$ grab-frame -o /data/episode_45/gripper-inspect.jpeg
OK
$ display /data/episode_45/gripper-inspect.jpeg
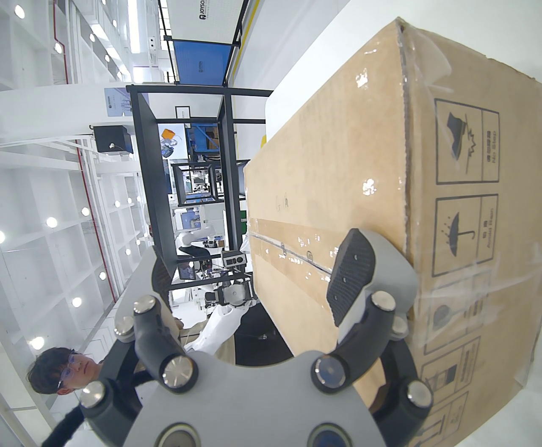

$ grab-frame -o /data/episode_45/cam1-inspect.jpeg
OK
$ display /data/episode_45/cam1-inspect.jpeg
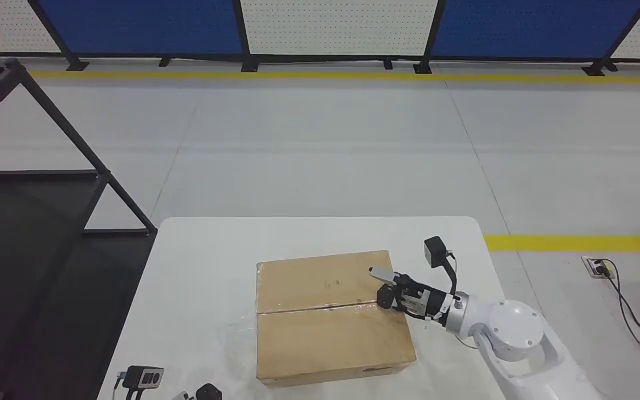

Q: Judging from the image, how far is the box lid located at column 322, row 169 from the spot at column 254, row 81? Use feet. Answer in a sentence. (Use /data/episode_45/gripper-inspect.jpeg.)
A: The real-world distance between the box lid located at column 322, row 169 and the spot at column 254, row 81 is approximately 10.4 ft.
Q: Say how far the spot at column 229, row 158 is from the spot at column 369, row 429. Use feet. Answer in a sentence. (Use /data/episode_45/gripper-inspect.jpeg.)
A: The Euclidean distance from the spot at column 229, row 158 to the spot at column 369, row 429 measures 2.9 ft.
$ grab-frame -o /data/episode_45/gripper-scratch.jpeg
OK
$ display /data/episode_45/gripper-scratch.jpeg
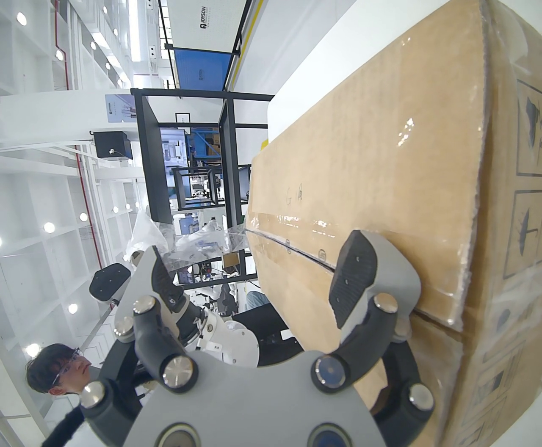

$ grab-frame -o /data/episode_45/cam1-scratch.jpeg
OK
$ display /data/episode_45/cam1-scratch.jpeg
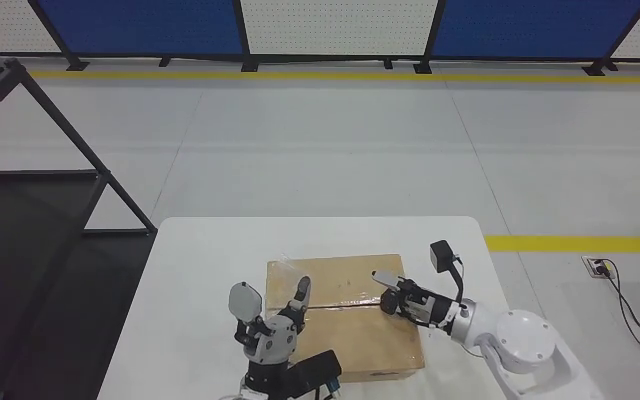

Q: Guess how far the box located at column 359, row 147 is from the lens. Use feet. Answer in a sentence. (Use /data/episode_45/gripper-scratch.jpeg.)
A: The box located at column 359, row 147 is at a depth of 0.4 ft.
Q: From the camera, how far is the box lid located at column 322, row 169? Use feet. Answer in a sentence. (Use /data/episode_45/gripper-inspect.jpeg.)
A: The depth of the box lid located at column 322, row 169 is 0.4 ft.
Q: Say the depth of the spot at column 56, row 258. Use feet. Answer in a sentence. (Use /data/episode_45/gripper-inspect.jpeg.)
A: Along the camera's viewing axis, the spot at column 56, row 258 is 11.1 ft out.
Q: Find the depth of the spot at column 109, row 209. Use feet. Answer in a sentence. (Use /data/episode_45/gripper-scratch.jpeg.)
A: In camera coordinates, the spot at column 109, row 209 has a depth of 14.9 ft.
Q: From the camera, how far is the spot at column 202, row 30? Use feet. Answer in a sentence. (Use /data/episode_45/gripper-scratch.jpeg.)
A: Relative to the camera, the spot at column 202, row 30 sits at a depth of 8.4 ft.
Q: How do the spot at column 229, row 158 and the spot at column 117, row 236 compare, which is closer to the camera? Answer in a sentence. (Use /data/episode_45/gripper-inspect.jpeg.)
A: Looking at the spot at column 229, row 158 and the spot at column 117, row 236, the camera sits closer to the spot at column 229, row 158.
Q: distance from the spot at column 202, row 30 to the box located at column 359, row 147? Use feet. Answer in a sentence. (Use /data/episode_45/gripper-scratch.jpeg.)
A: The direct distance between the spot at column 202, row 30 and the box located at column 359, row 147 works out to 12.1 ft.
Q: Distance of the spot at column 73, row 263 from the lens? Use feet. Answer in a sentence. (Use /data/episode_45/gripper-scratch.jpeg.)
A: The spot at column 73, row 263 lies at roughly 12.4 ft from the camera.
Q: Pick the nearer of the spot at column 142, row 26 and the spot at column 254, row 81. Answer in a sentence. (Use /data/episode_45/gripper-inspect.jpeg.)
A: In the comparison between the spot at column 142, row 26 and the spot at column 254, row 81, the closer to the camera is the spot at column 254, row 81.
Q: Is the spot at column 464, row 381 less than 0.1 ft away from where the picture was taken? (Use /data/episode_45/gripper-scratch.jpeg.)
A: No.
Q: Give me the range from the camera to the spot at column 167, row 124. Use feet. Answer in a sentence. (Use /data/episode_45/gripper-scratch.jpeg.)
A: The estimated depth of the spot at column 167, row 124 from the camera is 3.3 ft.
